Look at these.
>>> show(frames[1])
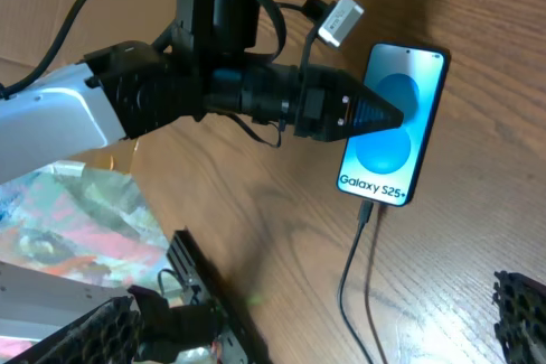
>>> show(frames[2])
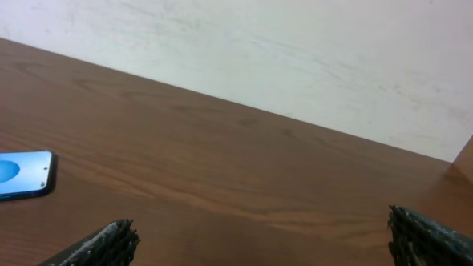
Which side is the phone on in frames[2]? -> Left.
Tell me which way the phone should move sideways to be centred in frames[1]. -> Left.
